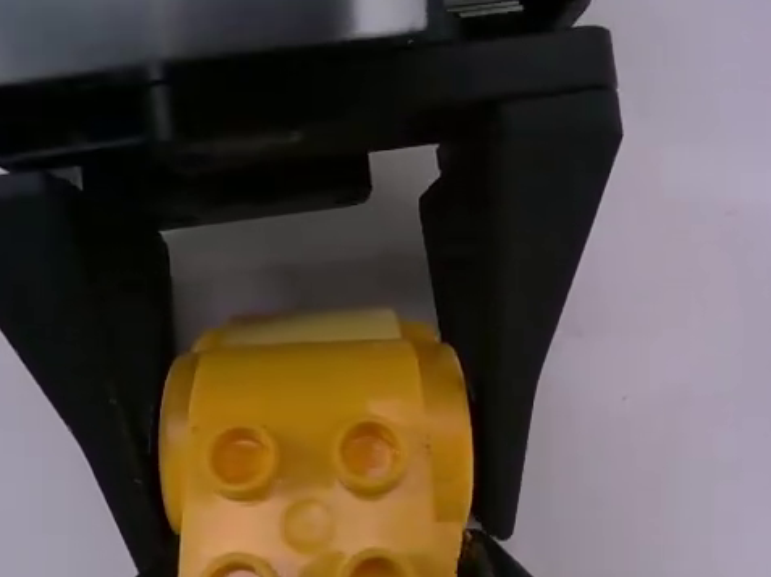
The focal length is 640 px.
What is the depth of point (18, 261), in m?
0.092
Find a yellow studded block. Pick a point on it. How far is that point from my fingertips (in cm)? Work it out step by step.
Where the fingertips would meet: at (333, 568), depth ≈ 9.5 cm
Yellow studded block: at (317, 461), depth ≈ 7.9 cm
Ahead = object depth - fingertip depth = 7.9 - 9.5 = -1.6 cm
Right of the fingertips ≈ -0.2 cm
Down from the fingertips ≈ -1.9 cm
Distance = √(ahead² + right² + down²) = √((-1.6)² + (-0.2)² + (-1.9)²) = 2.5 cm
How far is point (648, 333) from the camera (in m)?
0.151
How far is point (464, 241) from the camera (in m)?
0.110
